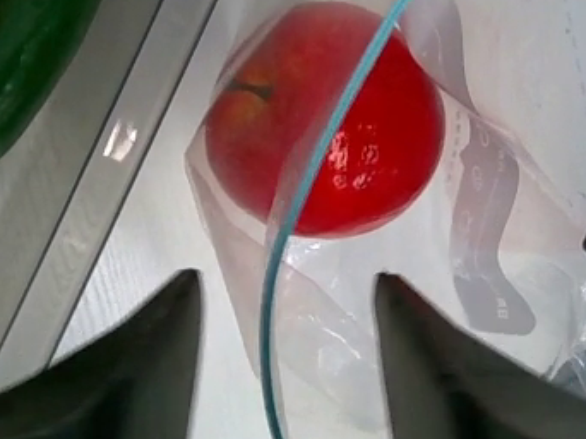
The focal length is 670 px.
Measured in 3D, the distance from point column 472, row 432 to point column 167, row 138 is 11 in.
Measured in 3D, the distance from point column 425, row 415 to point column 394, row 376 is 1 in.
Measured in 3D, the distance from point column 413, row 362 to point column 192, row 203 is 10 in.
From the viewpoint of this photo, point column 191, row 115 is 13 in away.
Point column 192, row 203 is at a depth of 13 in.
